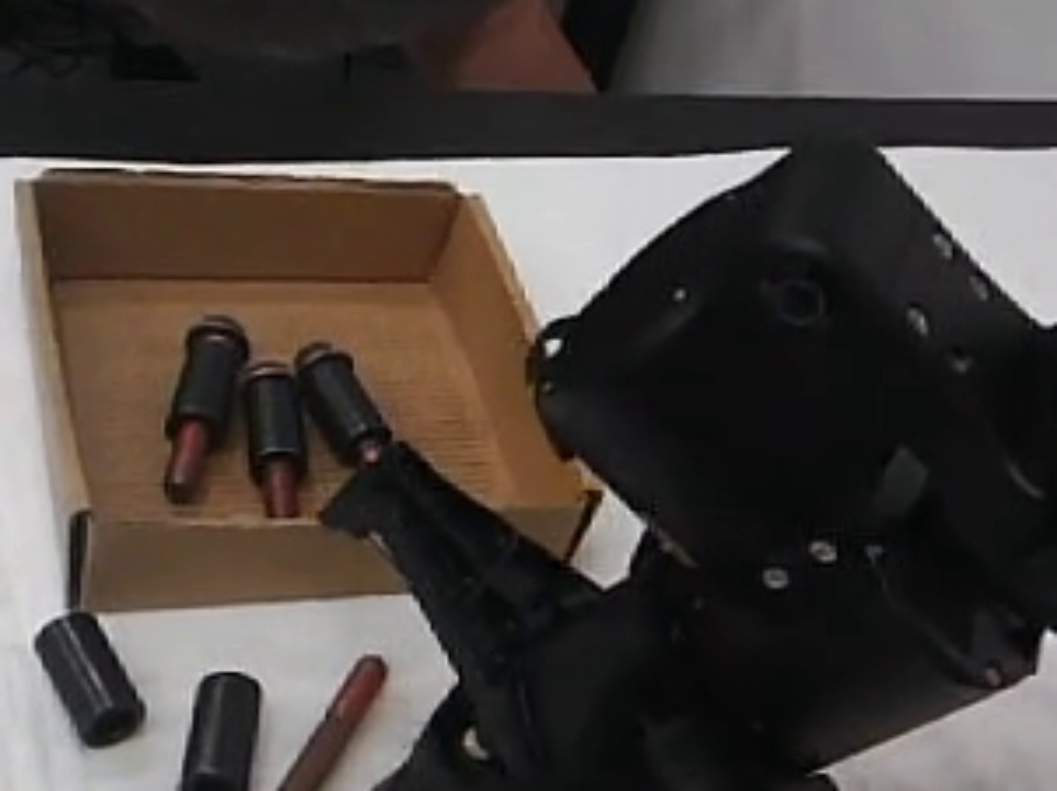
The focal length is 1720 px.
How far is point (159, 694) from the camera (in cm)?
46.7
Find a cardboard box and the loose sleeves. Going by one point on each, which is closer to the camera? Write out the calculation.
Cardboard box: pixel (236, 243), depth ≈ 58.9 cm
Loose sleeves: pixel (89, 677), depth ≈ 44.7 cm
Comparison: 44.7 < 58.9
Closer: loose sleeves
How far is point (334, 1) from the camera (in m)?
1.04
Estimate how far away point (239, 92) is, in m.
0.69
